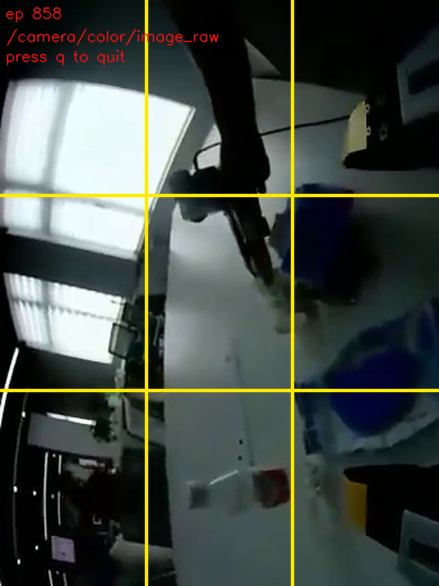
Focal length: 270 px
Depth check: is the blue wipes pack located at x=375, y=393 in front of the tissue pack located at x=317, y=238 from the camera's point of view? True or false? true
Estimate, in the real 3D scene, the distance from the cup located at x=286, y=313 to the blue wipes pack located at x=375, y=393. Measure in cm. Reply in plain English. roughly 17.6 cm
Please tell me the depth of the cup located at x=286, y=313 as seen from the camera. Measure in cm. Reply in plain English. Close to 38.1 cm.
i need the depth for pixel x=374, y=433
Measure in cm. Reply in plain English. Pixel x=374, y=433 sits about 22.1 cm away.
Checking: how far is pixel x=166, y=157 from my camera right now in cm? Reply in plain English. That's 198.0 cm.
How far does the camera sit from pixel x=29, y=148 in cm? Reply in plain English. Its depth is about 160.6 cm.
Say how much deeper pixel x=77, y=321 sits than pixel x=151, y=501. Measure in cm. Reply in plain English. It's 241.2 cm deeper.
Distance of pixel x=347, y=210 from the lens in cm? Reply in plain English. It's 31.1 cm away.
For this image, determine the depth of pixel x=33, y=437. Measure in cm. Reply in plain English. Roughly 379.0 cm.
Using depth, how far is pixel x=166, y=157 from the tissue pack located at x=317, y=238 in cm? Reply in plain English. It comes to 203.2 cm.
